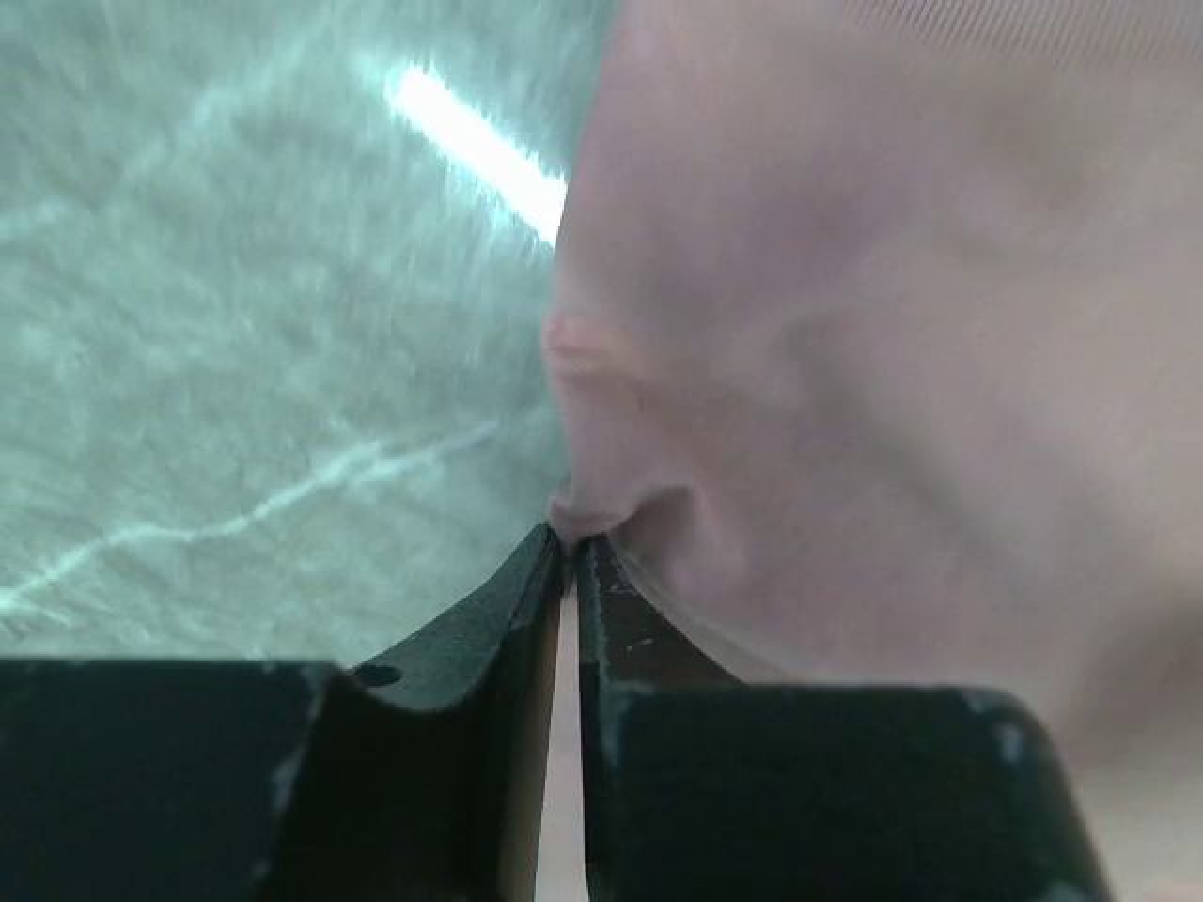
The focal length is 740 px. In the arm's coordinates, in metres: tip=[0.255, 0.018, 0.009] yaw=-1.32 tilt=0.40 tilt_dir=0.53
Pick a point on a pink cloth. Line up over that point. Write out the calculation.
Pink cloth: pixel (874, 329)
Going straight down, the gripper lands at: (574, 526)
Offset right in the picture ≈ 0.052 m
Offset up in the picture ≈ 0.047 m
Picture right, in the arm's axes = (cos(yaw), sin(yaw)) = (cos(-1.32), sin(-1.32)) = (0.248, -0.969)
Picture up, in the arm's axes = (-sin(yaw), cos(yaw)) = (0.969, 0.248)
Move = offset right · picture right + offset up · picture up = 0.052 · (0.248, -0.969) + 0.047 · (0.969, 0.248) = (0.058, -0.039) m
Goal = tip + move = (0.255, 0.018) + (0.058, -0.039) = (0.313, -0.021) m
Length of the move = √(0.058² + (-0.039)²) = 0.070 m
Lined up already (within 0.02 m)? 0.070 ≥ 0.02, so no
